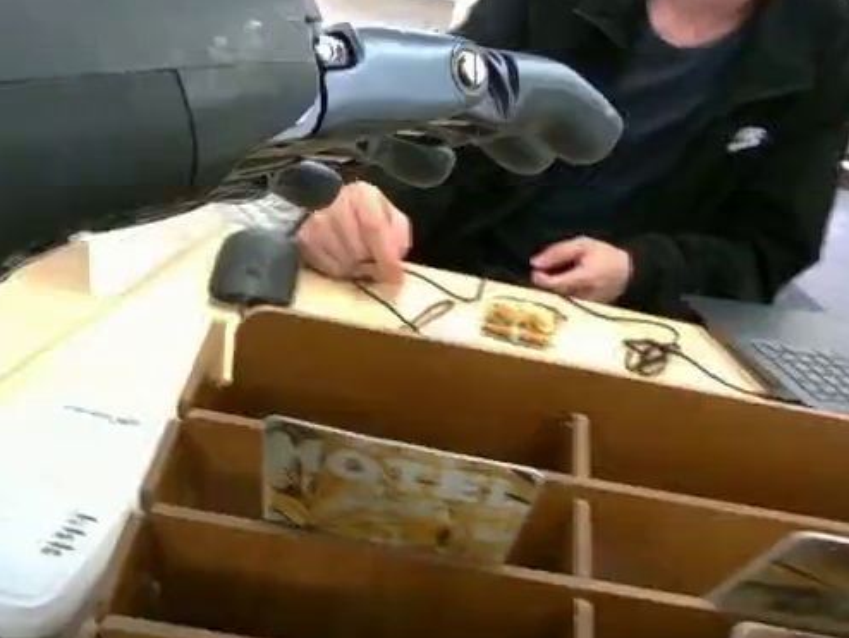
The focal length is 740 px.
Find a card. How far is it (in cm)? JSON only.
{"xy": [401, 496], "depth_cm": 15.6}
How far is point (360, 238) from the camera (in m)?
0.543
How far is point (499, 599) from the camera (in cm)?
16.7
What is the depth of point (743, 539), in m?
0.186
